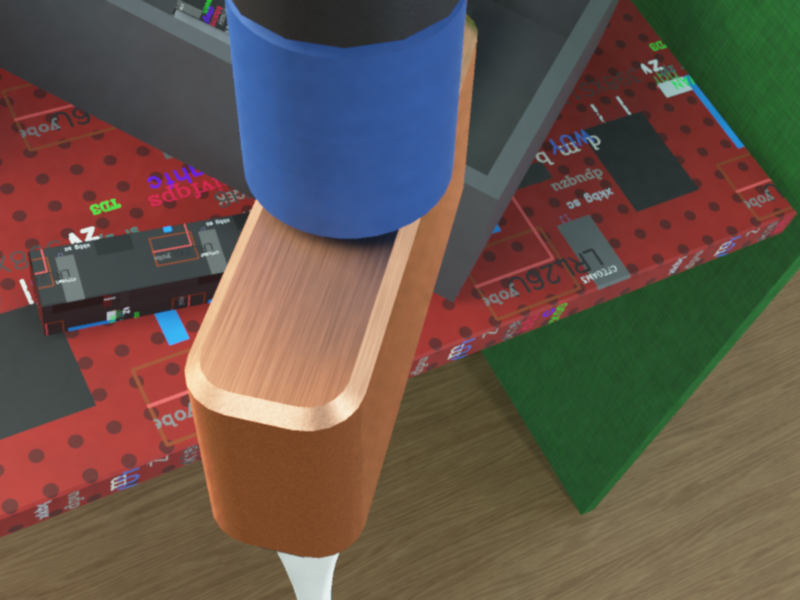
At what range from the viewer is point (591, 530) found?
148.1 centimetres

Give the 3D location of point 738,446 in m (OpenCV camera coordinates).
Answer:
(0.445, 0.192, 1.587)

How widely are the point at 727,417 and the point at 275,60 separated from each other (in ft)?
4.842

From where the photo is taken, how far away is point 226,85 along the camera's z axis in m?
0.774

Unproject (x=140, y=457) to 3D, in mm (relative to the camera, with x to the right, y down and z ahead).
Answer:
(-158, 96, 734)

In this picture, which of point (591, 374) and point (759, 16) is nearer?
point (759, 16)

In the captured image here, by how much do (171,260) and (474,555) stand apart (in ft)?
2.550

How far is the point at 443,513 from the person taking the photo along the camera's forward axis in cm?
145.5

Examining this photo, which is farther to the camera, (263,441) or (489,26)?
(489,26)

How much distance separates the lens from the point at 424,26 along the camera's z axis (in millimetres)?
215

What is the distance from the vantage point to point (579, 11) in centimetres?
97.2

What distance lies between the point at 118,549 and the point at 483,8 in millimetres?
740

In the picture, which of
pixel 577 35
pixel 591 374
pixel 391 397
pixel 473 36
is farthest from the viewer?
pixel 591 374

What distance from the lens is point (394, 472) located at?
57.93 inches

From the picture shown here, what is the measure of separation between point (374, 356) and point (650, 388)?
1065 mm

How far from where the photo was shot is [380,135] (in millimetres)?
231

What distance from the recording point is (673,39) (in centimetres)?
106.5
